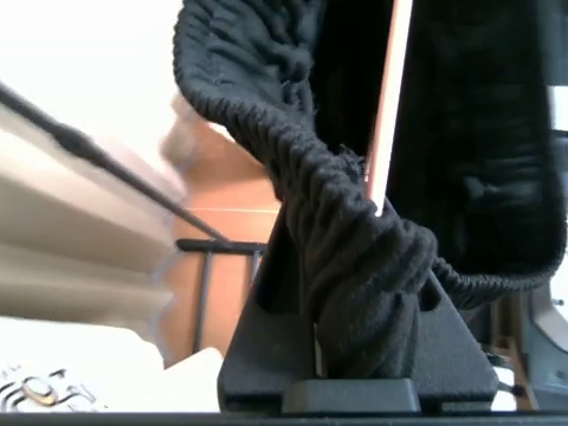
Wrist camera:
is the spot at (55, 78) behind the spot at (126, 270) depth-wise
No
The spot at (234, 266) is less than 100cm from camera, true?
No
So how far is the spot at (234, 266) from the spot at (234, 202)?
24.6cm
